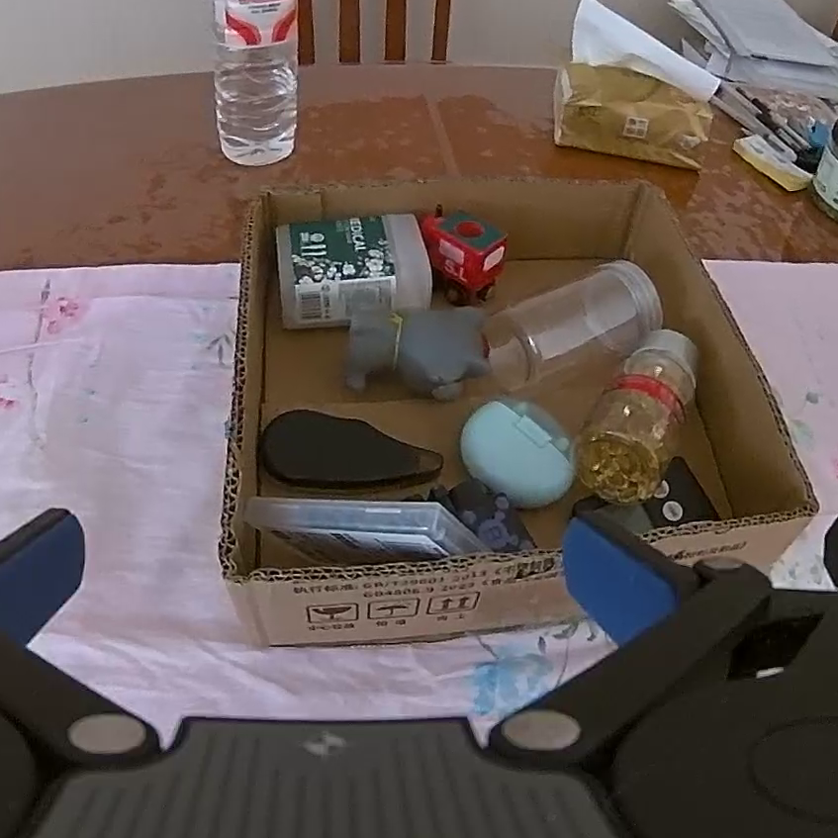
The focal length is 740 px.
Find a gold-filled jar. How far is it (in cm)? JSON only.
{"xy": [635, 420], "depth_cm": 30.9}
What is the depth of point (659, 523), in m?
0.319
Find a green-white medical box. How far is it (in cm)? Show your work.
Location: (348, 270)
Edges: (277, 278), (430, 263)
Apparent size = √((430 - 277)² + (278 - 263)²) = 154 px
Physical size ≈ 8.3 cm
Distance from the camera = focal length × physical size / apparent size = 740 × 8.3 / 154 = 39.9 cm
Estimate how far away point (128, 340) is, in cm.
43.2
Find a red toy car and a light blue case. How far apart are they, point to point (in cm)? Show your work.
Red toy car: pixel (464, 252), depth ≈ 40.3 cm
Light blue case: pixel (516, 450), depth ≈ 33.5 cm
Offset in the image plane ≈ 10.1 cm
Depth offset = 40.3 - 33.5 = 6.8 cm
Straight-line distance = √(offset in the image plane² + depth offset²) = √(10.1² + 6.8²) = 12.2 cm
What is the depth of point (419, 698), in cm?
29.0
